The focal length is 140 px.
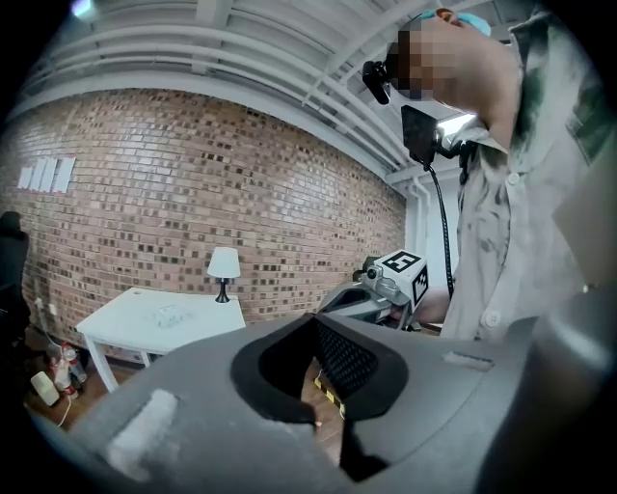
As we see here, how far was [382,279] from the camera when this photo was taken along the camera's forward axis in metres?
0.215

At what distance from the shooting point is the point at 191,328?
494mm

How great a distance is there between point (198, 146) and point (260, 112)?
642 millimetres

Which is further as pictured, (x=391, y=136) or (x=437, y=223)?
(x=437, y=223)

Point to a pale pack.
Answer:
[170,314]

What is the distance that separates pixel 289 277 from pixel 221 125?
1.390m

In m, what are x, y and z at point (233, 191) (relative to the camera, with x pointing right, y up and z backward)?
(-0.558, 0.395, -0.967)

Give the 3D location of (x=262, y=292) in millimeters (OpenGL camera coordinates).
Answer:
(-380, -388, -1118)

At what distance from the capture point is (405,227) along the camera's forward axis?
248.7 centimetres

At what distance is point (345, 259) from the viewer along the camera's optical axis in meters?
1.607

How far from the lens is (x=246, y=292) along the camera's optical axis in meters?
1.045

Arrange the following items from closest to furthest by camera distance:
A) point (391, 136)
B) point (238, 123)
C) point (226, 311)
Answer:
point (226, 311) → point (238, 123) → point (391, 136)

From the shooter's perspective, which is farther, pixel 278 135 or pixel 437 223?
pixel 437 223

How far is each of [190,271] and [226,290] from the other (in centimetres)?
28.8

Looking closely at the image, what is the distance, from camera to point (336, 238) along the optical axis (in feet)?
4.992

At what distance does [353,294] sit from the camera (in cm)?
22.9

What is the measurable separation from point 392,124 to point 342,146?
0.839m

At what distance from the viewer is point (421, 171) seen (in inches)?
63.36
